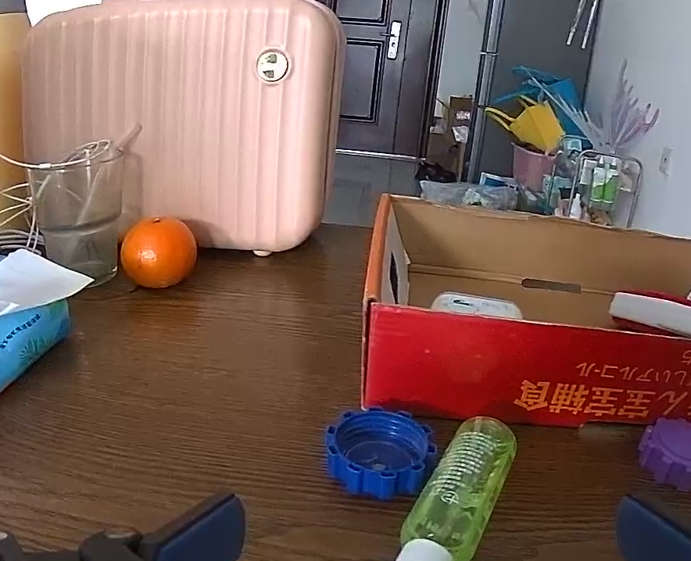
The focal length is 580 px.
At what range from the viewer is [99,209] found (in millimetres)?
464

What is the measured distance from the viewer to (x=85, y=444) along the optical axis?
28.7cm

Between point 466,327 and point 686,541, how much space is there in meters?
0.207

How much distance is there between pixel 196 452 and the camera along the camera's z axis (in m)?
0.289

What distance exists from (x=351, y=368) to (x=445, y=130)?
4.030 meters

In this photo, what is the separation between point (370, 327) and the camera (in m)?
0.305

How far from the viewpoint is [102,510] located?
0.244 metres

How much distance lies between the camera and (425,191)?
283.8 cm

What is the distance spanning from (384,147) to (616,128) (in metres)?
2.670

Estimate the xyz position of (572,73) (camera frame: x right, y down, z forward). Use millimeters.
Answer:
(1128, -1103, 2740)

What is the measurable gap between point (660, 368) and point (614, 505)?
8.7 cm

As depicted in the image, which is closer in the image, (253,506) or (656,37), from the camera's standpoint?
(253,506)

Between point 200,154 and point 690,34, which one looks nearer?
point 200,154

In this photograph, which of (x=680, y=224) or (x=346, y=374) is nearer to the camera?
(x=346, y=374)

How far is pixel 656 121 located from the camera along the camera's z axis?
180.4 centimetres

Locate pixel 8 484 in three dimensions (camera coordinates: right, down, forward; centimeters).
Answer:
(-17.8, 9.6, 25.3)

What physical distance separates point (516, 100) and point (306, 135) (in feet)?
8.086

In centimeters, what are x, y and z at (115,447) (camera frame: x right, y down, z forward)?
(-12.6, 8.4, 28.7)

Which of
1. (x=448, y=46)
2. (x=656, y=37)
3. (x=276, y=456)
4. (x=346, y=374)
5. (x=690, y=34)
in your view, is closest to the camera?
(x=276, y=456)

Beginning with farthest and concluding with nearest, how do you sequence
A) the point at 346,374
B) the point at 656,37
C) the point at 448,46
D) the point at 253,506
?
the point at 448,46, the point at 656,37, the point at 346,374, the point at 253,506

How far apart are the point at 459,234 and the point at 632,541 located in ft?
1.350

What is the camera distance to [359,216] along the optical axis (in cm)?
328.2

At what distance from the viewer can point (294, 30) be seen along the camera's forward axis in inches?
17.50
